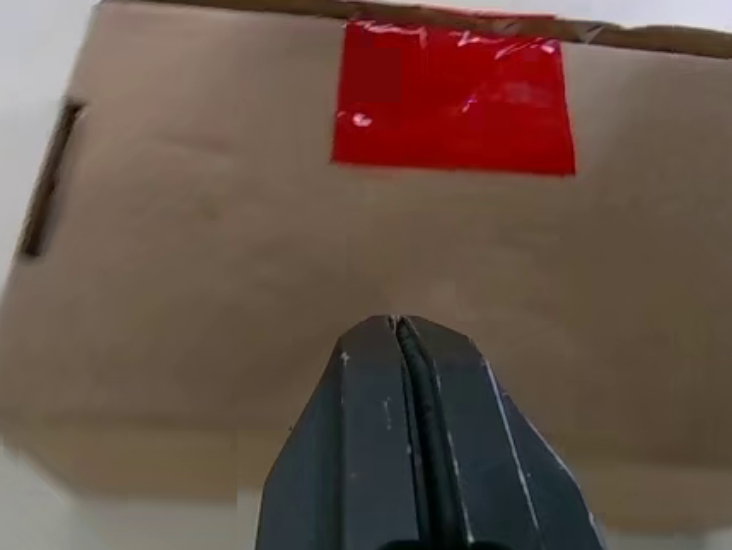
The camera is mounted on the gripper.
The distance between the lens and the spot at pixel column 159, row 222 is eleven centimetres.
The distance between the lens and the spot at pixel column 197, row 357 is ten centimetres.
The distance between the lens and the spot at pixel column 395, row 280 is eleven centimetres.
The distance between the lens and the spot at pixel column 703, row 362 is ten centimetres.
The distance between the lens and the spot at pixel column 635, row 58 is thirteen centimetres.
